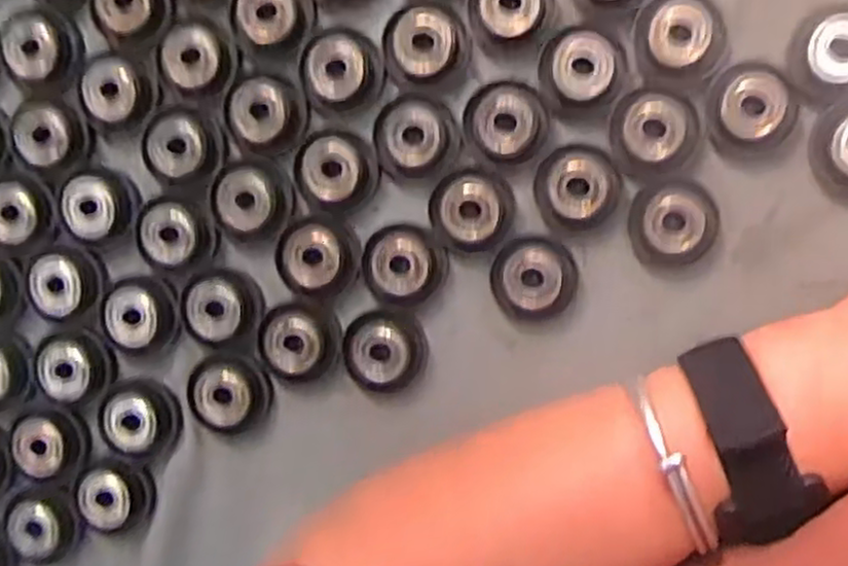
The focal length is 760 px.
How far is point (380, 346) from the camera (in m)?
0.284
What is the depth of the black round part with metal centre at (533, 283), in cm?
28.3
